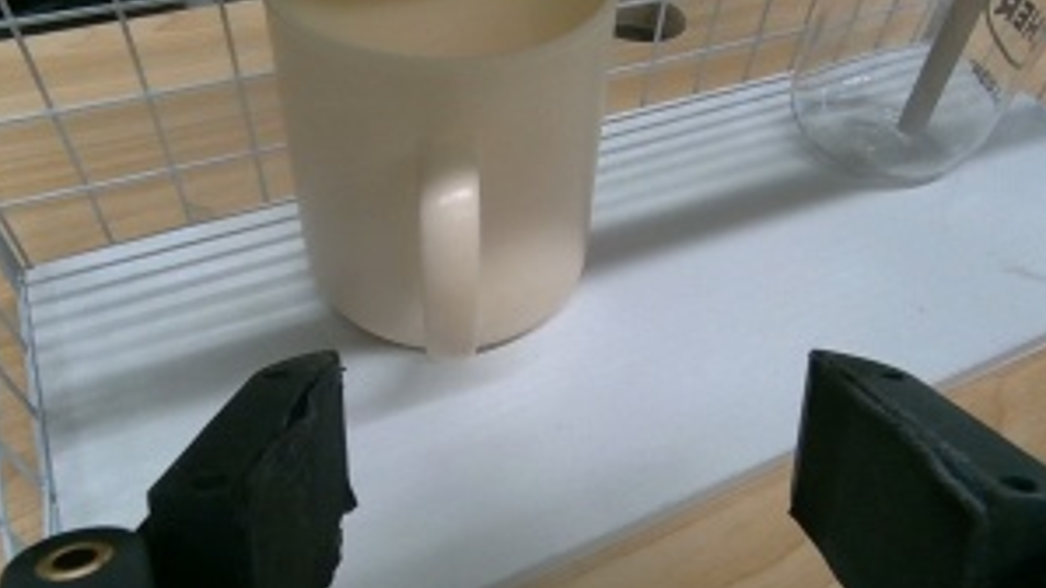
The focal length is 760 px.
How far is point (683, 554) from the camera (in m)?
0.201
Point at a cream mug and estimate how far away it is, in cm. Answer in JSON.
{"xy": [439, 134], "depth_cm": 15.8}
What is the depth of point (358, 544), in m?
0.182
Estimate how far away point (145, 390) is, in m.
0.207
